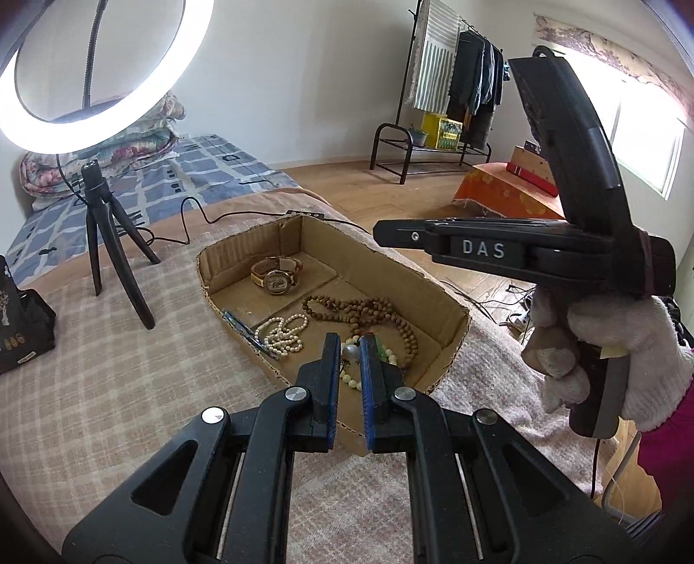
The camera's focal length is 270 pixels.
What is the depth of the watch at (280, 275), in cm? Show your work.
Physical span: about 5.6 cm
Edge pixels: (250, 275), (297, 275)
Span in the image = 297 - 250 = 47 px
Distance from the camera = focal length * physical span / span in the image = 270 * 5.6 / 47 = 32.2 cm
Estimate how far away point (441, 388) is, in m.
0.241
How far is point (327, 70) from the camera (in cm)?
140.3
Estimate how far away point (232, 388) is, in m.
0.214
